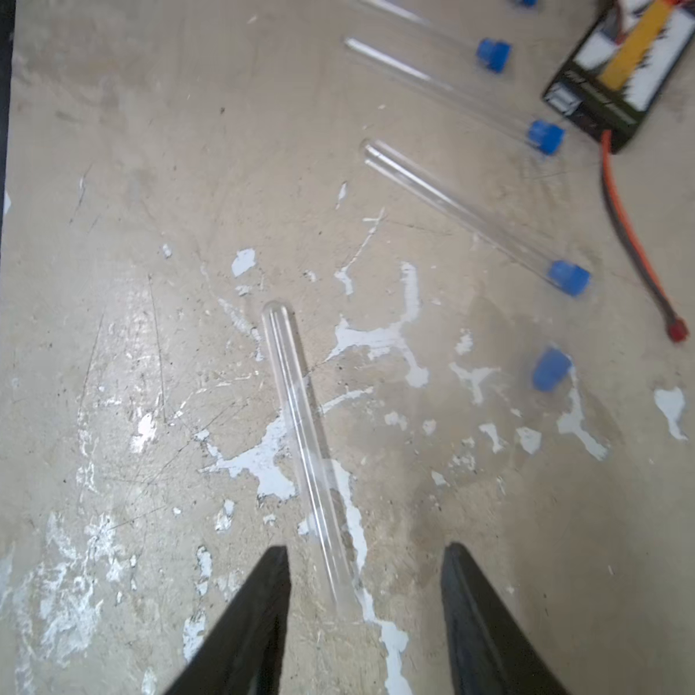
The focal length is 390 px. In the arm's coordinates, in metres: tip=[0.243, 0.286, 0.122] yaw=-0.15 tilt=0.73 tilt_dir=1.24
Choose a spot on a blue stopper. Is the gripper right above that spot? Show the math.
Blue stopper: pixel (492, 51)
Going straight down, the gripper lands at: (332, 508)
Gap right in the image ~ 0.101 m
Gap up in the image ~ 0.275 m
Image right, in the arm's axes = (cos(yaw), sin(yaw)) = (cos(-0.15), sin(-0.15)) = (0.989, -0.149)
Image up, in the arm's axes = (-sin(yaw), cos(yaw)) = (0.149, 0.989)
Move = gap right * image right + gap up * image up = 0.101 * (0.989, -0.149) + 0.275 * (0.149, 0.989) = (0.141, 0.257) m
Target = tip + move = (0.243, 0.286) + (0.141, 0.257) = (0.384, 0.543) m
Distance to move = sqrt(0.141**2 + 0.257**2) = 0.293 m
Lined up (within 0.02 m)? 0.293 >= 0.02, so no
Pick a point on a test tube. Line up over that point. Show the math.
Test tube: pixel (523, 247)
Going straight down, the gripper lands at: (332, 508)
Gap right in the image ~ 0.119 m
Gap up in the image ~ 0.145 m
Image right, in the arm's axes = (cos(yaw), sin(yaw)) = (cos(-0.15), sin(-0.15)) = (0.989, -0.149)
Image up, in the arm's axes = (-sin(yaw), cos(yaw)) = (0.149, 0.989)
Move = gap right * image right + gap up * image up = 0.119 * (0.989, -0.149) + 0.145 * (0.149, 0.989) = (0.139, 0.126) m
Target = tip + move = (0.243, 0.286) + (0.139, 0.126) = (0.382, 0.412) m
Distance to move = sqrt(0.139**2 + 0.126**2) = 0.188 m
Lined up before moving (within 0.02 m)? 0.188 >= 0.02, so no
